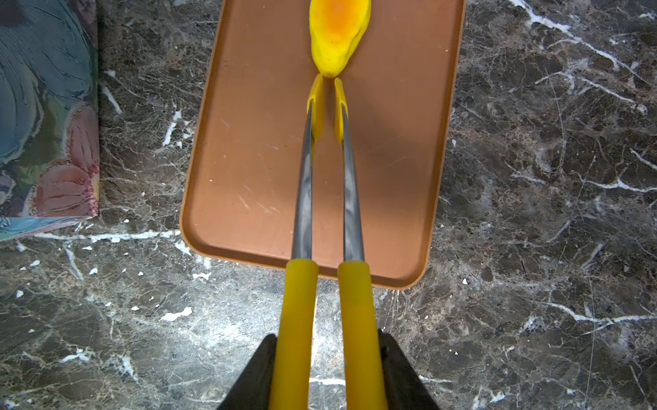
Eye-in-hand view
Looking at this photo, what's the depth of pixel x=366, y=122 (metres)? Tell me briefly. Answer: 0.266 m or so.
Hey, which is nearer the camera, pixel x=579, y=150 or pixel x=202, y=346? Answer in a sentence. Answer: Pixel x=202, y=346 is closer to the camera.
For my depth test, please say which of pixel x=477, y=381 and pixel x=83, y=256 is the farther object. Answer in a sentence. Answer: Pixel x=477, y=381, it's more distant.
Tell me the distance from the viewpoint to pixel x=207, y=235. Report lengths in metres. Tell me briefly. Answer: Depth: 0.246 m.
